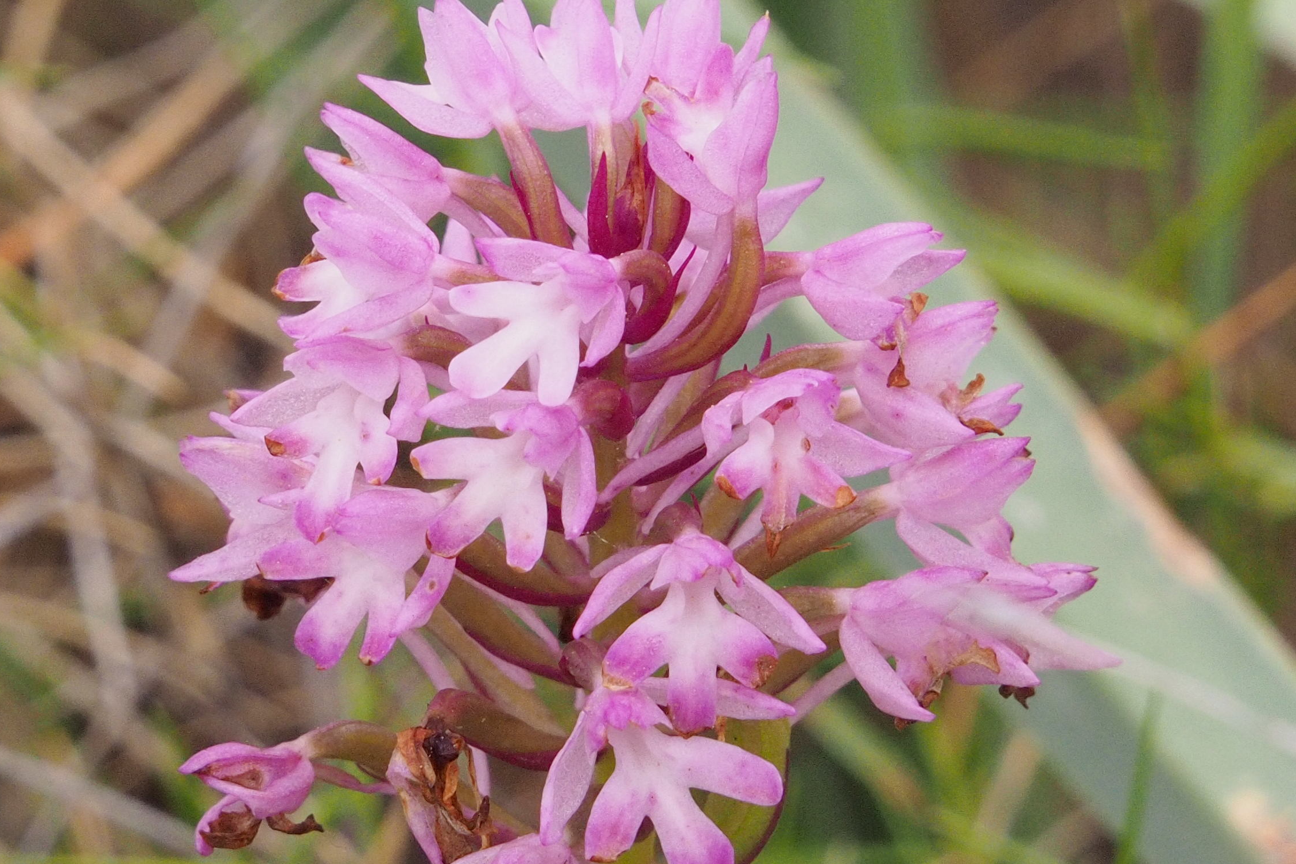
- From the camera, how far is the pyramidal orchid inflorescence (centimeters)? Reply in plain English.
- Roughly 14.1 cm.
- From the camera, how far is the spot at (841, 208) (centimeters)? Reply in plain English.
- Roughly 19.2 cm.
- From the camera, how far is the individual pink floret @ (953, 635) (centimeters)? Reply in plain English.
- Roughly 14.1 cm.
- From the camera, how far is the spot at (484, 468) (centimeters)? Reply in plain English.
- Roughly 13.4 cm.
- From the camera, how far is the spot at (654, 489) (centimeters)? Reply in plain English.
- Roughly 14.5 cm.
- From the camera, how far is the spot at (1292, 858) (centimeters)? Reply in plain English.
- Roughly 17.1 cm.
